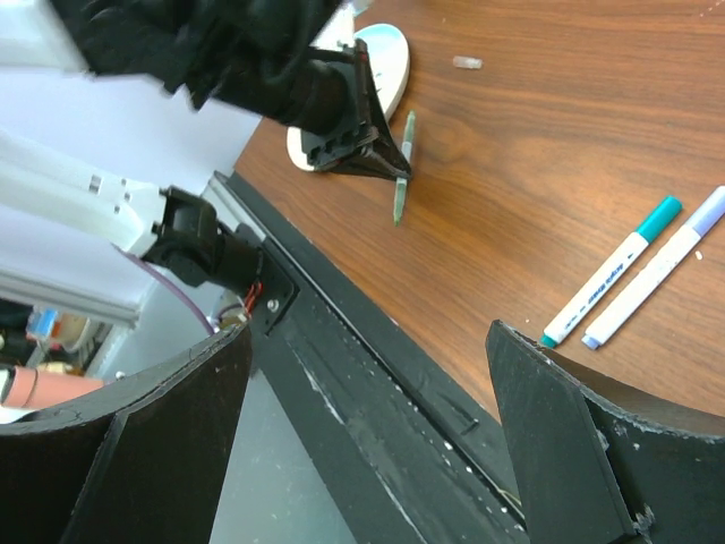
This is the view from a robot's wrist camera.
### If a cloth were dragged sideways across the view toward the right, which would be the final one it met, the cap near column 665, row 212 or the green pen near column 401, row 184?
A: the cap
B: the green pen
A

### To wedge a folded napkin into the gap between the cap near column 665, row 212 and the green pen near column 401, row 184, which side of the cap near column 665, row 212 should it go against, from the camera's view: right or left?
A: right
B: left
B

### To make 'the green pen near column 401, row 184 is ___ the camera than the cap near column 665, row 212' false, which would you put in the blank, closer to or farther from?
A: closer to
B: farther from
A

